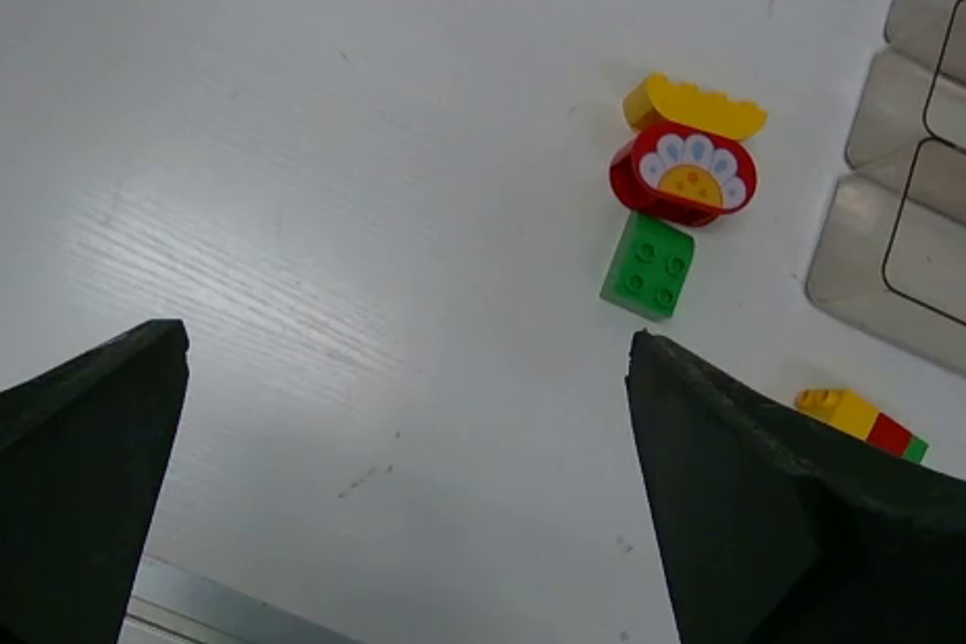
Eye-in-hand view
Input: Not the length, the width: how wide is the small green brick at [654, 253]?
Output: 0.035 m
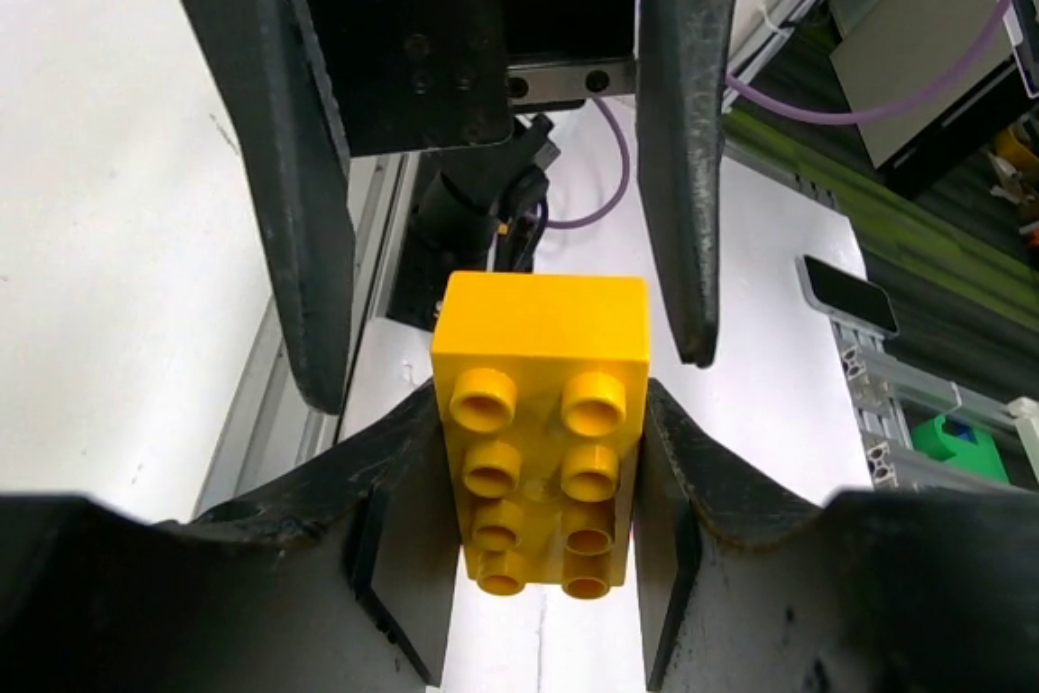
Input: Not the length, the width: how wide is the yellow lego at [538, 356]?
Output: 0.031 m
